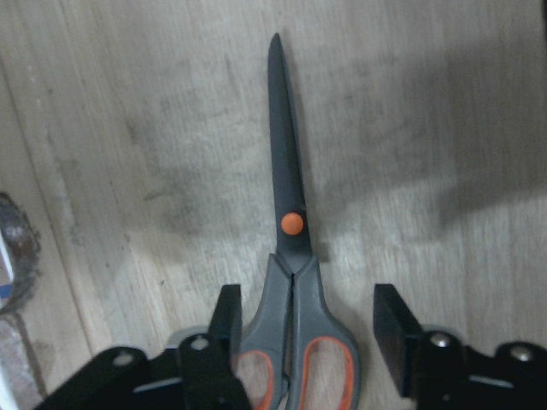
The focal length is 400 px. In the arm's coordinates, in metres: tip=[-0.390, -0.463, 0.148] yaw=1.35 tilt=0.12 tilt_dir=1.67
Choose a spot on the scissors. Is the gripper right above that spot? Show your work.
Scissors: pixel (290, 256)
Where the gripper would land: (301, 279)
Error right in the image ≈ -0.004 m
Error up in the image ≈ 0.010 m
Image right, in the arm's axes = (cos(yaw), sin(yaw)) = (cos(1.35), sin(1.35)) = (0.219, 0.976)
Image up, in the arm's axes = (-sin(yaw), cos(yaw)) = (-0.976, 0.219)
Move = error right * image right + error up * image up = -0.004 * (0.219, 0.976) + 0.010 * (-0.976, 0.219) = (-0.011, -0.002) m
Goal = tip + move = (-0.390, -0.463) + (-0.011, -0.002) = (-0.401, -0.465) m
Length of the move = sqrt((-0.011)^2 + (-0.002)^2) = 0.011 m
Lined up (within 0.02 m)? 0.011 < 0.02, so yes
